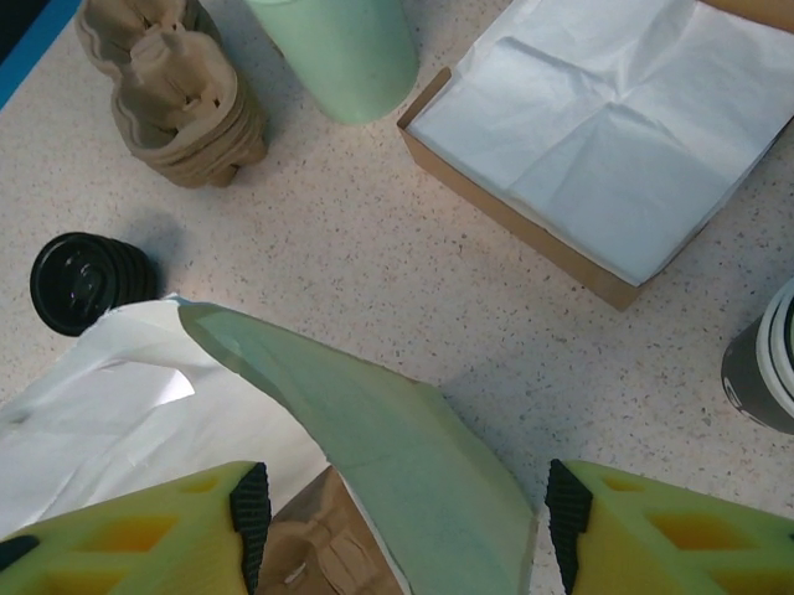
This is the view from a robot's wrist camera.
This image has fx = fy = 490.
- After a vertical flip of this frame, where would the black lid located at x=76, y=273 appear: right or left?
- left
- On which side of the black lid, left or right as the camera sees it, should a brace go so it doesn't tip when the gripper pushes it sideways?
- left
